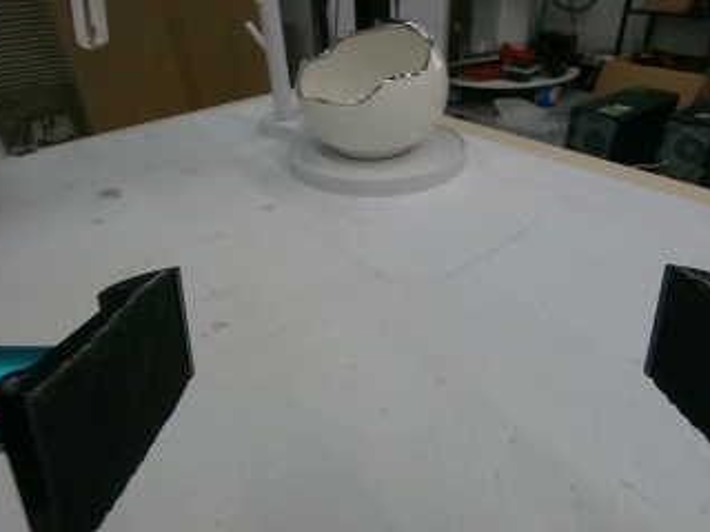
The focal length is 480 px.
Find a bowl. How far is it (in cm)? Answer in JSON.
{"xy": [351, 120], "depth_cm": 39.2}
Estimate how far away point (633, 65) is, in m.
2.294
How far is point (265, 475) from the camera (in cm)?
19.4
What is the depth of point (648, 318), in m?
0.262
